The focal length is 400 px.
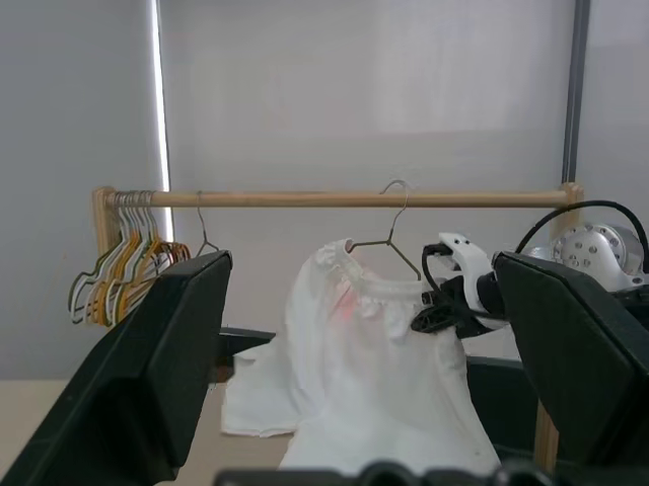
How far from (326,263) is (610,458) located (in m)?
0.53

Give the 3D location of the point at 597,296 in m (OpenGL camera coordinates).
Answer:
(0.051, -0.010, -0.073)

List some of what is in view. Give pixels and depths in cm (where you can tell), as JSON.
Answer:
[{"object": "shorts", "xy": [365, 375], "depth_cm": 55.8}, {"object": "wire hanger", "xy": [389, 239]}, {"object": "wooden rail", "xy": [335, 199], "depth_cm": 67.4}]

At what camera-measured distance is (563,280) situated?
0.254ft

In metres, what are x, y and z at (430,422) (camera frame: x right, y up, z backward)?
(0.135, -0.229, -0.498)

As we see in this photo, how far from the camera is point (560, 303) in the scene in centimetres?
7.7

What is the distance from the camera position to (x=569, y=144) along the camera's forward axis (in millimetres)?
1056

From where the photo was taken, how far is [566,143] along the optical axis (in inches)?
41.73

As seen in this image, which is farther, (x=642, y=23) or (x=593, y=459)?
(x=642, y=23)

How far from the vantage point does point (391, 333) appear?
0.55 meters

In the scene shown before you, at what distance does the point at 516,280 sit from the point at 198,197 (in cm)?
69.6

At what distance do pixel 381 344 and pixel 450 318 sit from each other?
12.5cm

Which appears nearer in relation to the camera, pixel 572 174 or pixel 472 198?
pixel 472 198

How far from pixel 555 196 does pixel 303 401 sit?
469mm

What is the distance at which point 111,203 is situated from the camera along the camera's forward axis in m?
0.74

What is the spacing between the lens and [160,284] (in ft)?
0.25

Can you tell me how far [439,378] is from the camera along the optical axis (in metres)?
0.51

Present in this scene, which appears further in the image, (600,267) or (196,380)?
(600,267)
